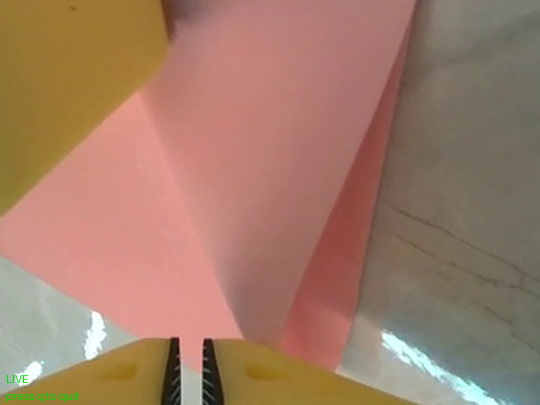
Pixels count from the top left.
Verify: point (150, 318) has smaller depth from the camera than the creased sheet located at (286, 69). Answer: No
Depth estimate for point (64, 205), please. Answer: 0.144 m
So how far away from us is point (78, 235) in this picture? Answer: 0.145 m
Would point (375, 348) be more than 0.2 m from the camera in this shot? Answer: No
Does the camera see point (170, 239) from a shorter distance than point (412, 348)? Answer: No
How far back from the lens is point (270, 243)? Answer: 0.107 m
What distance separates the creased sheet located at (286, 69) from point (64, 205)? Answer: 0.077 m
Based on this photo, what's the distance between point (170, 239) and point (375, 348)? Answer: 0.043 m
